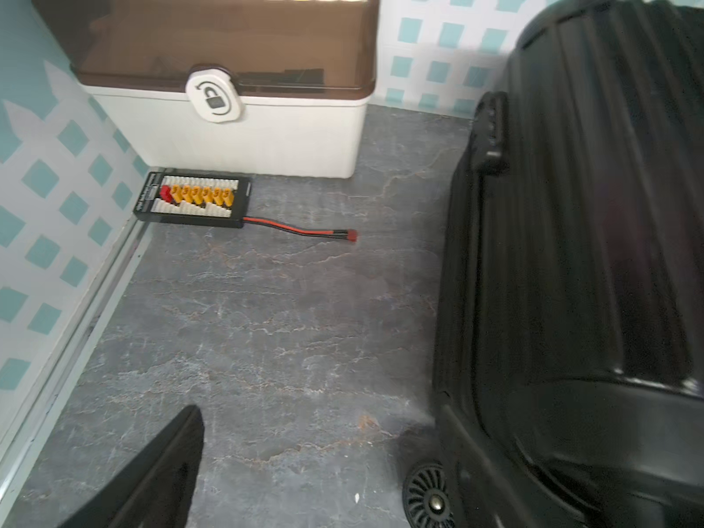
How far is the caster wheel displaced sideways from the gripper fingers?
Right: 3.5 in.

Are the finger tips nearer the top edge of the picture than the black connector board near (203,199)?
No.

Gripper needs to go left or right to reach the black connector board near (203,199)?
Left.

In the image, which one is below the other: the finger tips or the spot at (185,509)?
The spot at (185,509).

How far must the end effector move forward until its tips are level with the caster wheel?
2.4 in.

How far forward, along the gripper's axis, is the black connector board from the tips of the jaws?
12.7 in.

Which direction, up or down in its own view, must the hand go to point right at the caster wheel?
Down.

